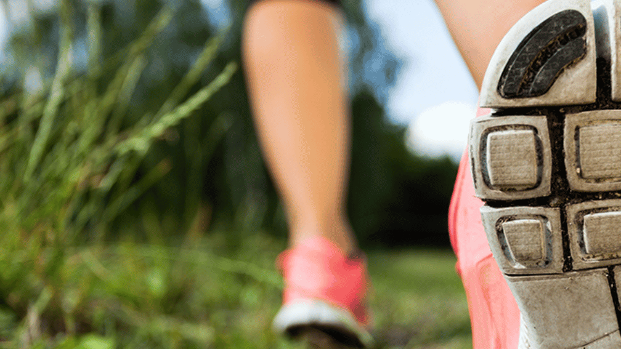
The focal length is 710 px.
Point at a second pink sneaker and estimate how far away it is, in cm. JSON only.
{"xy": [324, 293], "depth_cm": 66.2}
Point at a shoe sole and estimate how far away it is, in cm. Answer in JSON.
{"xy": [321, 324], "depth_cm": 65.4}
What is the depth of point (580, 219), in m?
0.317
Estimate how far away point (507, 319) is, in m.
0.346
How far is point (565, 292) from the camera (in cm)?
32.1
